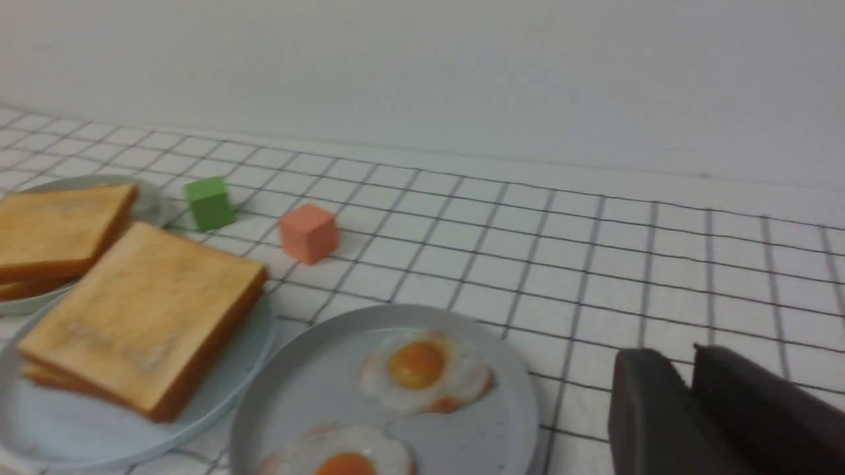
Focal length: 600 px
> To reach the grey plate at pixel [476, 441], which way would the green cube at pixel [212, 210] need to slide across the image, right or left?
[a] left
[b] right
b
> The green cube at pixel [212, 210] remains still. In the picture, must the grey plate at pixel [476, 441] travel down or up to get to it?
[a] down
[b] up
b
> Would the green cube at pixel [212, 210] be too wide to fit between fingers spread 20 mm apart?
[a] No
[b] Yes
b
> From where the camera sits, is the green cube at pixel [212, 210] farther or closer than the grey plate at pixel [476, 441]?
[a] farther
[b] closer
a
